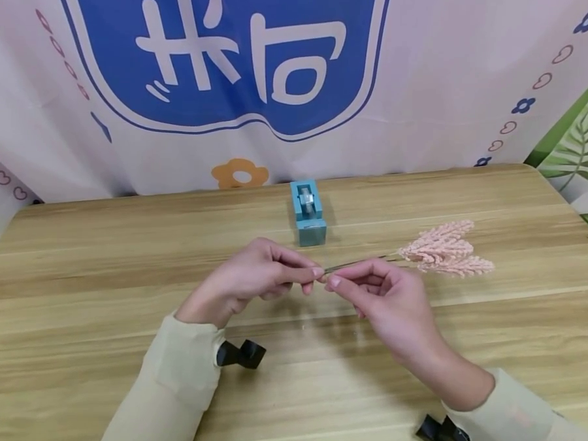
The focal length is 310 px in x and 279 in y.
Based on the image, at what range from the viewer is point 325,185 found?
1.998ft

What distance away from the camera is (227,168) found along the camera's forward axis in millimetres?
567

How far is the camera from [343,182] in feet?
2.017

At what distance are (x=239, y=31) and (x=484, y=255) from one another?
0.492m

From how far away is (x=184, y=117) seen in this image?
0.467 meters

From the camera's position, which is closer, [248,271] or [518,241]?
[248,271]

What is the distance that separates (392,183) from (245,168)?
28.7 cm

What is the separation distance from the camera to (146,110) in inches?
17.79

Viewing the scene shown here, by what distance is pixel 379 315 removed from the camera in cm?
30.3

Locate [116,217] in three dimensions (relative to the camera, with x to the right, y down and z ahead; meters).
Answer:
(-0.322, -0.007, 0.572)

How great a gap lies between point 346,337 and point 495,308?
8.48 inches

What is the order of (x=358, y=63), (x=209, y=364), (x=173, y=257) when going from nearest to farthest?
(x=209, y=364)
(x=358, y=63)
(x=173, y=257)

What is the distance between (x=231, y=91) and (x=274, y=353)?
0.406 meters

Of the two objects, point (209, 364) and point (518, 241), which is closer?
point (209, 364)

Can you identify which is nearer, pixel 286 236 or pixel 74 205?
pixel 286 236

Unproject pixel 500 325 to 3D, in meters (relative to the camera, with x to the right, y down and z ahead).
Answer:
(0.279, 0.157, 0.422)

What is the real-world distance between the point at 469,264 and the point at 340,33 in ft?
1.150

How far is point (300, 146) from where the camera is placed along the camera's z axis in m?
0.545

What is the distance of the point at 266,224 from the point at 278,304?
0.161m

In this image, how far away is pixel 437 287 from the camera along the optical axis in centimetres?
45.6

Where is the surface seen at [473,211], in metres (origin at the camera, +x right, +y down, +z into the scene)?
(0.322, -0.018, 0.560)

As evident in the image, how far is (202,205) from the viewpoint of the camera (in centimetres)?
58.5

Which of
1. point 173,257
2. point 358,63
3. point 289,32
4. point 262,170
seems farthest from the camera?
point 262,170
